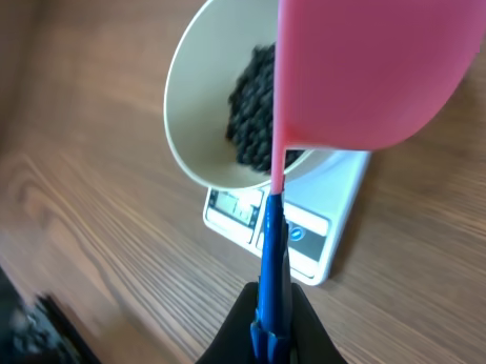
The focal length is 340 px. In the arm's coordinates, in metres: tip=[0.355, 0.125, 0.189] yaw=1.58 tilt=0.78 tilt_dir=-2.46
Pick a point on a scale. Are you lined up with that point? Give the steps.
Scale: at (321, 194)
Going straight down, the gripper lands at: (411, 255)
Error right in the picture: about -0.066 m
Error up in the picture: about 0.049 m
Picture right, in the arm's axes = (cos(yaw), sin(yaw)) = (cos(1.58), sin(1.58)) = (-0.009, 1.000)
Picture up, in the arm's axes = (-sin(yaw), cos(yaw)) = (-1.000, -0.009)
Move = error right * picture right + error up * picture up = -0.066 * (-0.009, 1.000) + 0.049 * (-1.000, -0.009) = (-0.048, -0.066) m
Goal = tip + move = (0.355, 0.125) + (-0.048, -0.066) = (0.307, 0.059) m
Distance to move = sqrt((-0.048)^2 + (-0.066)^2) = 0.082 m
Lined up (within 0.02 m)? 0.082 >= 0.02, so no
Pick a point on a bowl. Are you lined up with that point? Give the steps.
Bowl: at (234, 22)
Going straight down, the gripper lands at: (411, 255)
Error right in the picture: about -0.119 m
Error up in the picture: about 0.193 m
Picture right, in the arm's axes = (cos(yaw), sin(yaw)) = (cos(1.58), sin(1.58)) = (-0.009, 1.000)
Picture up, in the arm's axes = (-sin(yaw), cos(yaw)) = (-1.000, -0.009)
Move = error right * picture right + error up * picture up = -0.119 * (-0.009, 1.000) + 0.193 * (-1.000, -0.009) = (-0.192, -0.121) m
Goal = tip + move = (0.355, 0.125) + (-0.192, -0.121) = (0.163, 0.004) m
Distance to move = sqrt((-0.192)^2 + (-0.121)^2) = 0.227 m
Lined up (within 0.02 m)? 0.227 >= 0.02, so no
